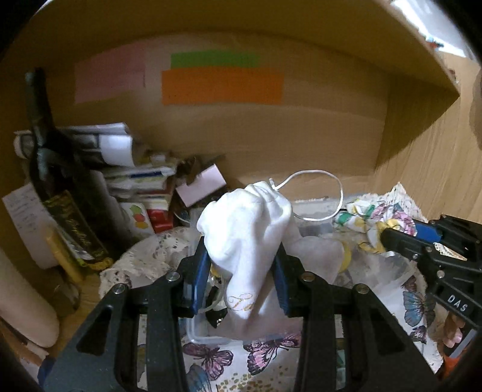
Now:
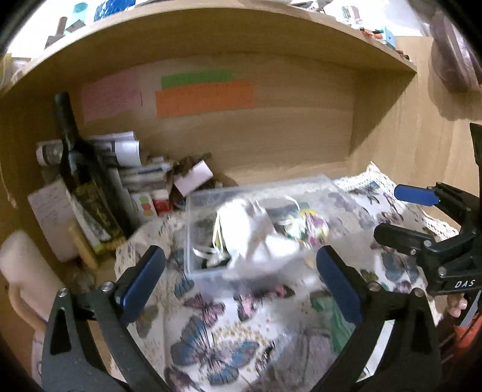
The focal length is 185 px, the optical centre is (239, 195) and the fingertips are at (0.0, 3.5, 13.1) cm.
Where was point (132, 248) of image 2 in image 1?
[120, 270]
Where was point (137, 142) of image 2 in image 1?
[129, 137]
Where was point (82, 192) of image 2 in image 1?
[54, 205]
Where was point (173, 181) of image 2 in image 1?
[174, 188]
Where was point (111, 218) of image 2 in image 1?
[92, 237]
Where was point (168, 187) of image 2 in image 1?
[168, 197]
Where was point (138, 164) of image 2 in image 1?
[130, 165]
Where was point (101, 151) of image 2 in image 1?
[82, 147]
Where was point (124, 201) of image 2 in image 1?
[111, 210]
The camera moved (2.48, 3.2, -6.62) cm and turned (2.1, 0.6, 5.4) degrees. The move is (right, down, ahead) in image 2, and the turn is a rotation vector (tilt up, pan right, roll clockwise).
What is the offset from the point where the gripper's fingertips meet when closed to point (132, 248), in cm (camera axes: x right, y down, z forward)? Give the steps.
Match in image 1: (120, 270)
Lens distortion: too large to triangulate
Estimated depth ~ 24.0 cm
Right of the camera ~ -16.4 cm
Down from the camera ~ 8.1 cm
From the fingertips = (right, down, depth) - fingertips = (-16.4, 8.1, 24.0) - (0.0, 3.5, 13.1) = (-16.4, 4.6, 10.9) cm
If I closed now, would that point be between the fingertips? no
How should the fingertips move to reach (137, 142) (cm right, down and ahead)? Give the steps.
Match in image 1: (129, 137)
Lens distortion: significant, but it mostly cancels in the depth
Without the rotation = (129, 137) rotated by (-2.1, -0.6, -5.4) degrees = (123, 155)
Shift in x = 123 - 137 = -14 px
Pixels from centre = 123 - 239 = -116 px
Depth = (focal length * move right - pixels from centre * move ahead) / shift = (185 * 2.48 - (-116) * (-6.62)) / (-14) = (458.8 - 767.92) / (-14) = -309.12 / (-14) = 22.1 cm
Right of the camera ~ -14.3 cm
Down from the camera ~ -7.4 cm
From the fingertips = (right, down, depth) - fingertips = (-14.3, -7.4, 22.1) - (0.0, 3.5, 13.1) = (-14.3, -10.9, 9.0) cm
If I closed now, would that point be between the fingertips? no
